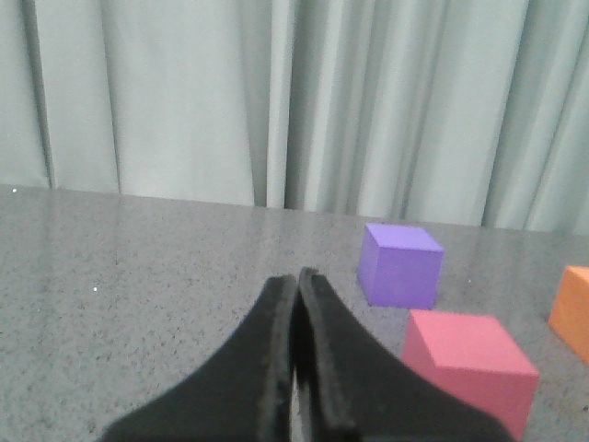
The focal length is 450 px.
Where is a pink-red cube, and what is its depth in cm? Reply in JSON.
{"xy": [469, 364], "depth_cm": 25.5}
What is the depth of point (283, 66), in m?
0.617
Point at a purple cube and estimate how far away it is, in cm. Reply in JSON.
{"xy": [399, 266], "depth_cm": 41.6}
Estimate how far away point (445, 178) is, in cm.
69.1
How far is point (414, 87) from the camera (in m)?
0.655
